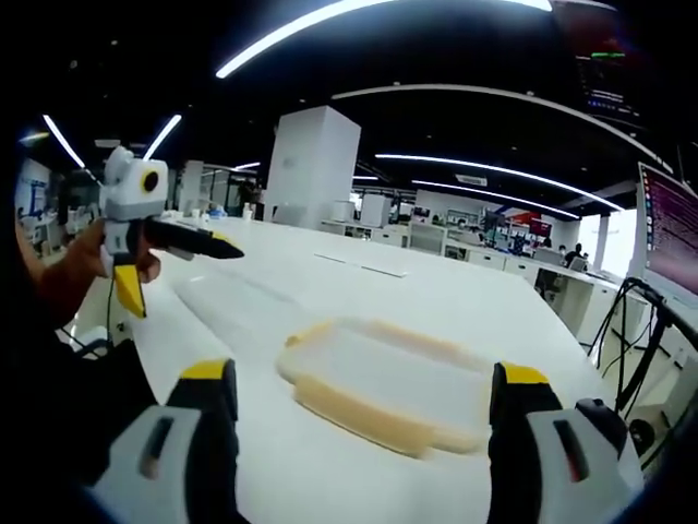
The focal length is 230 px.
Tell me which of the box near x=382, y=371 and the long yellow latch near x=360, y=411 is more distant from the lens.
the box

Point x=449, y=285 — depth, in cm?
approximately 59.4 centimetres

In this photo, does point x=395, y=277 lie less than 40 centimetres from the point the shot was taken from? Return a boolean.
false

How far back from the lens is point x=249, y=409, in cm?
approximately 13.6 centimetres

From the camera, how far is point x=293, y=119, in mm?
approximately 3165 millimetres

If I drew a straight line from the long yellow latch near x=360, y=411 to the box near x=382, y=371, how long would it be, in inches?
approximately 2.7 inches

